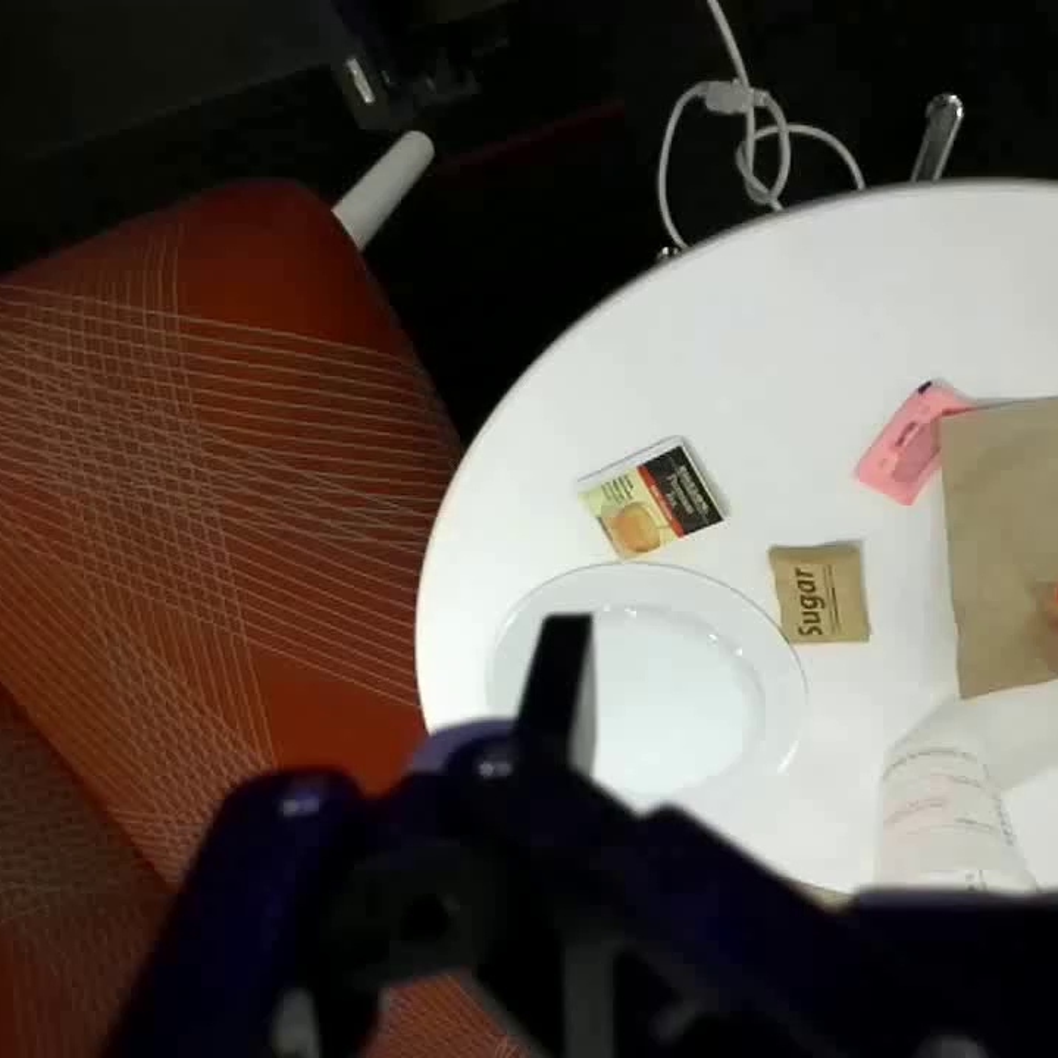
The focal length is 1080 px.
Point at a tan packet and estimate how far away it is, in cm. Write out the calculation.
Location: (819, 570)
Opposite edges: (777, 599), (863, 588)
Size in the image = √((863 - 777)² + (599 - 588)²) = 87 px
Real size ≈ 4.6 cm
Depth = focal length × real size / size in the image = 1080 × 4.6 / 87 = 57.1 cm
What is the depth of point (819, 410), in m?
0.53
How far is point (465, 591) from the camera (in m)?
0.60
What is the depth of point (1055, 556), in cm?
56.0
